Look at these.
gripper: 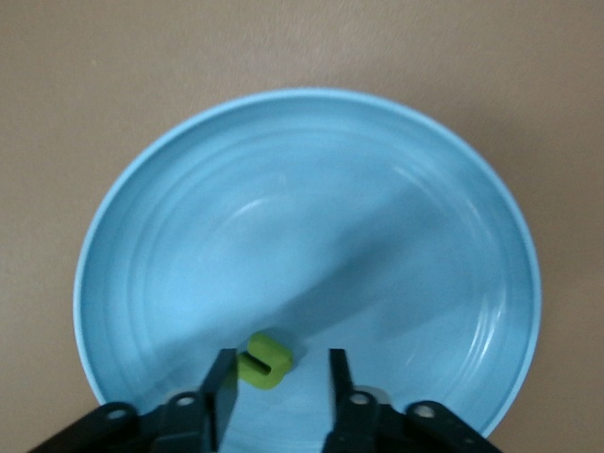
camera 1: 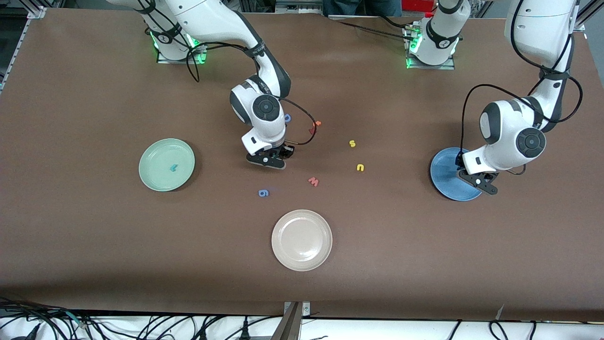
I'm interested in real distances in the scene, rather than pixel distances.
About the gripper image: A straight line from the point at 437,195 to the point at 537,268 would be five centimetres long.
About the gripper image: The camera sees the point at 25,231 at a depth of seventeen centimetres.
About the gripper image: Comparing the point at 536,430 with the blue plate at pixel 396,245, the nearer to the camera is the blue plate at pixel 396,245.
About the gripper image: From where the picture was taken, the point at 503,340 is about seventeen centimetres away.
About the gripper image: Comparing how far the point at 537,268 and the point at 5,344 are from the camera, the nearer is the point at 537,268.
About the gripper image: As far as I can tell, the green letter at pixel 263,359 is seventeen centimetres from the camera.
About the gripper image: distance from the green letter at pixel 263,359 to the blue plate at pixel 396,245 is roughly eight centimetres
